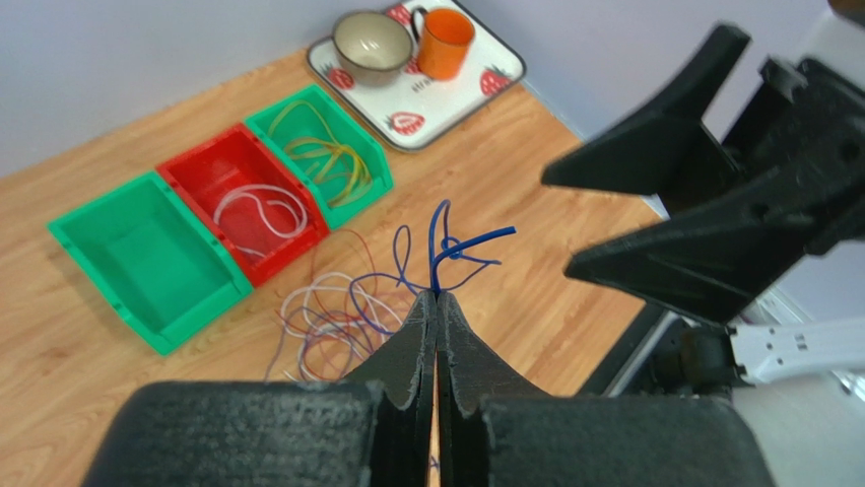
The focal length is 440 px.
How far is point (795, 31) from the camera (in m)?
0.56
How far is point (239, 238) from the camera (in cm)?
58.0
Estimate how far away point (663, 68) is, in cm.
69.9
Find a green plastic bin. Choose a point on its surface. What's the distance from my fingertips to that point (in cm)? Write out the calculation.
Where the fingertips would meet: pixel (436, 301), depth: about 14.9 cm
Green plastic bin: pixel (163, 271), depth: about 54.3 cm
Ahead = object depth - fingertip depth = 54.3 - 14.9 = 39.4 cm
Right of the fingertips: about -34.3 cm
Down from the fingertips: about 1.2 cm
Total distance = sqrt(ahead^2 + right^2 + down^2) = sqrt(39.4^2 + (-34.3)^2 + 1.2^2) = 52.3 cm
